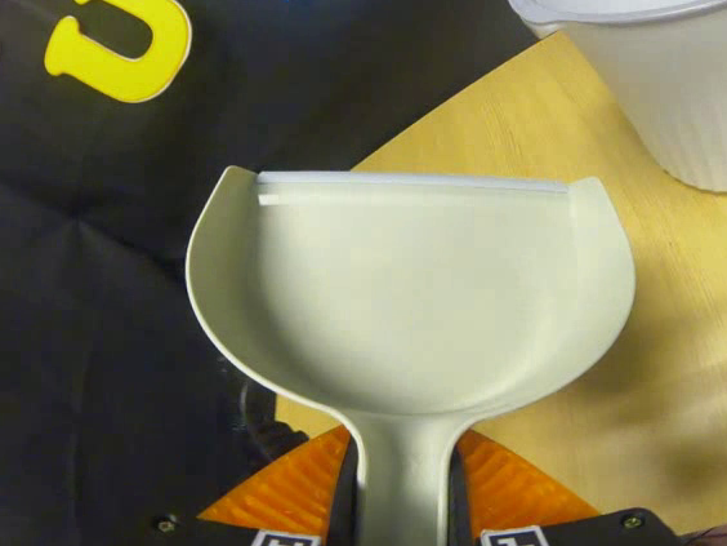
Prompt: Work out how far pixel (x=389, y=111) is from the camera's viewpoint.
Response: 0.680 meters

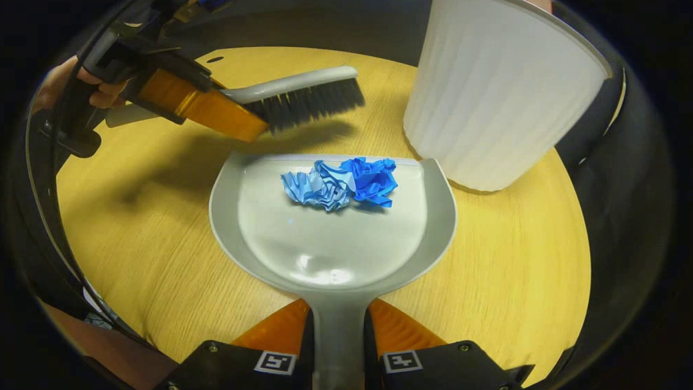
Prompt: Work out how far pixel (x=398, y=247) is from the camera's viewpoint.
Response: 0.178 meters

